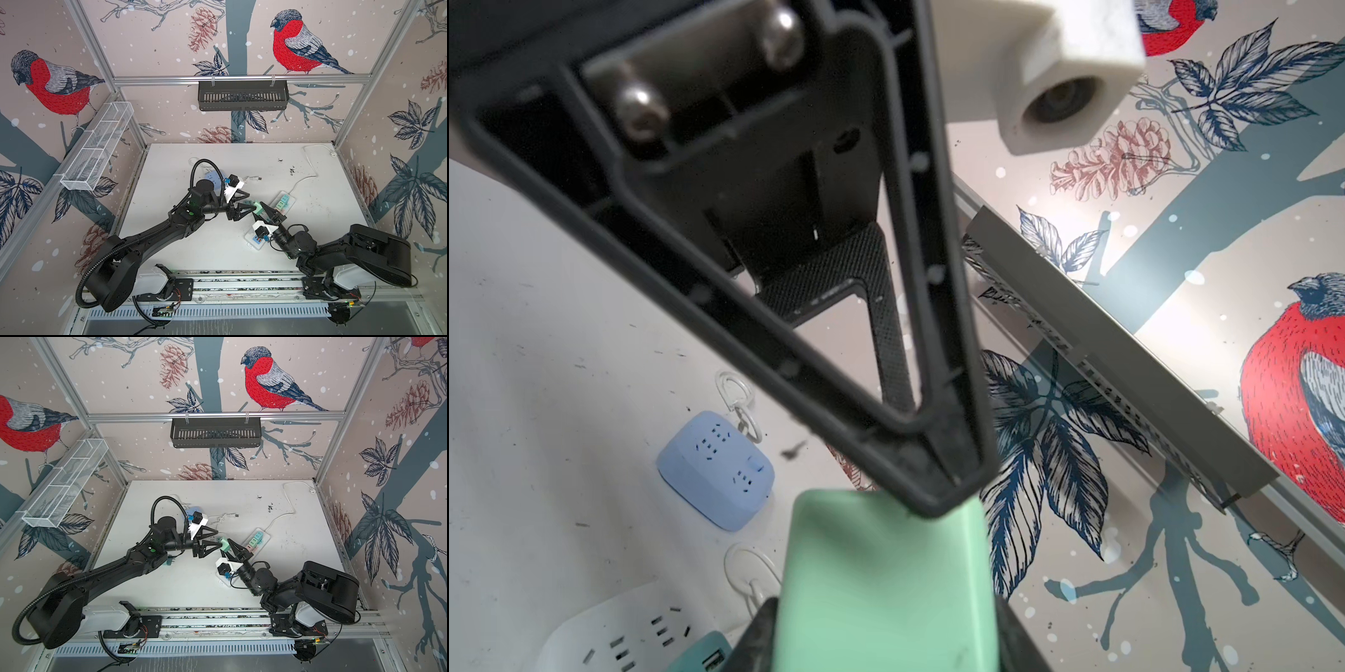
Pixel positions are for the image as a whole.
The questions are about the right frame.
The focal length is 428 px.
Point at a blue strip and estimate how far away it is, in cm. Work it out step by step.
Pixel: (716, 470)
Opposite edges: (676, 433), (760, 510)
Size in the image = sqrt((760 - 676)^2 + (510 - 433)^2) = 114 px
Physical size ≈ 9.6 cm
Depth = focal length * physical size / size in the image = 428 * 9.6 / 114 = 36.0 cm
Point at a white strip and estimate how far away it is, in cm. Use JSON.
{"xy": [593, 651], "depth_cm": 20.2}
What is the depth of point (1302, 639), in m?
0.496
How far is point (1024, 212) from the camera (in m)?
0.669
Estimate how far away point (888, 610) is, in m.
0.075
